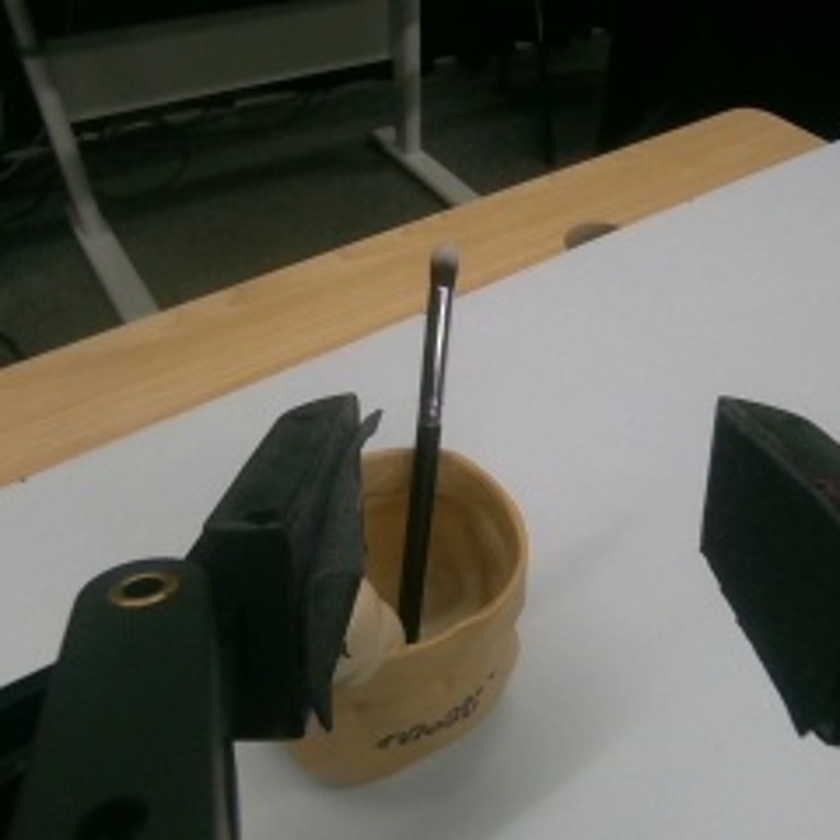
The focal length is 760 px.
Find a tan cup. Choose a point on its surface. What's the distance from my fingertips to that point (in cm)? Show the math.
Where the fingertips would meet: at (527, 471), depth ≈ 11.4 cm
Tan cup: at (418, 691), depth ≈ 20.2 cm
Forward = object depth − fingertip depth = 20.2 − 11.4 = 8.8 cm
Right of the fingertips ≈ -2.2 cm
Down from the fingertips ≈ 6.4 cm
Total distance = √(forward² + right² + down²) = √(8.8² + (-2.2)² + 6.4²) = 11.1 cm
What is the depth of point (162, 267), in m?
1.522
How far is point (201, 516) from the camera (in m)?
0.304
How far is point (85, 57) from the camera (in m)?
1.369
